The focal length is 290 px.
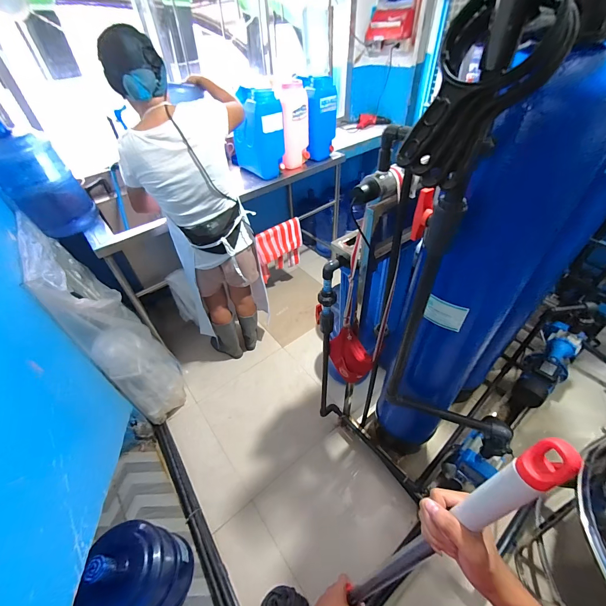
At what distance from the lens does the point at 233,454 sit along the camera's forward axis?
4.597 feet

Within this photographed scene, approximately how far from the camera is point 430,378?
0.970 metres

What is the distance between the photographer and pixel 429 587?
999 mm

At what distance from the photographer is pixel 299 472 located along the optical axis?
4.389 ft

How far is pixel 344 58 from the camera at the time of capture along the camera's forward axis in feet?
7.106

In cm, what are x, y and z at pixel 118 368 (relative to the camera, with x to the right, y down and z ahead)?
(-75.6, 26.7, 119.7)

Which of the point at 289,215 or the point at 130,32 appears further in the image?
the point at 289,215

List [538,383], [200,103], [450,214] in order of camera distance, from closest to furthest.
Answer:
[450,214] → [200,103] → [538,383]

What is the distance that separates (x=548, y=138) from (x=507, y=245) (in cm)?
21.0

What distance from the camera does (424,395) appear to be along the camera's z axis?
103.3 centimetres

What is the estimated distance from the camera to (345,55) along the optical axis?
213.8 cm

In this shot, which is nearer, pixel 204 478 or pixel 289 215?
pixel 204 478

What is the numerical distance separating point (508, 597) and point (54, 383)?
3.225 ft

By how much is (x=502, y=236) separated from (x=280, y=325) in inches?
62.86

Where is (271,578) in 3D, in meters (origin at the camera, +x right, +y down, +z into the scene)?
(-0.116, 1.024, 1.084)

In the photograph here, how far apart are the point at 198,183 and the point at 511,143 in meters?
0.934

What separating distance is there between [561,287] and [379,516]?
5.326 ft

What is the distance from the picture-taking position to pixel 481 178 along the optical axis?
0.532 meters

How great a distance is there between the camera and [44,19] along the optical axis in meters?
1.277

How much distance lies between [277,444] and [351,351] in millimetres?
751

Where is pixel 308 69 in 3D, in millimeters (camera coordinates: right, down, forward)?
(38, -1621, 2030)

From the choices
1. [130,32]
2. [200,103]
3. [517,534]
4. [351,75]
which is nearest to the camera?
[130,32]

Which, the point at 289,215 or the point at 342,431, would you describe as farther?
the point at 289,215
